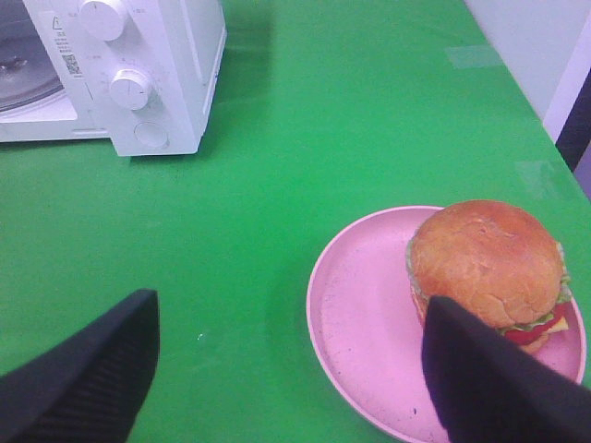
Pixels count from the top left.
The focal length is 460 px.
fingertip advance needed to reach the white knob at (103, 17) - 0.32 m
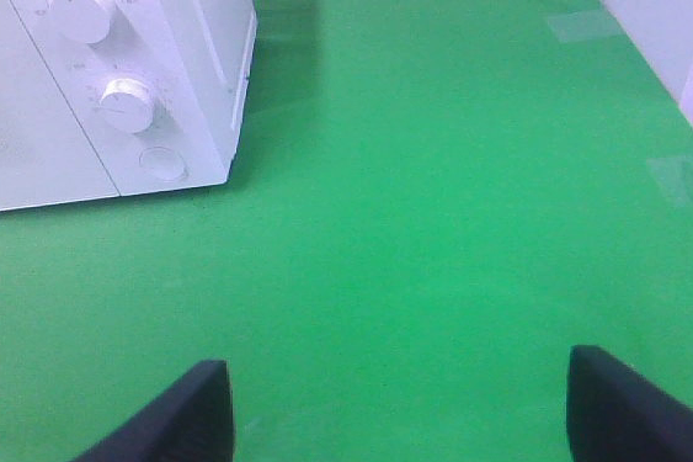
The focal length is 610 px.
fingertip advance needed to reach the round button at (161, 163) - 0.39 m
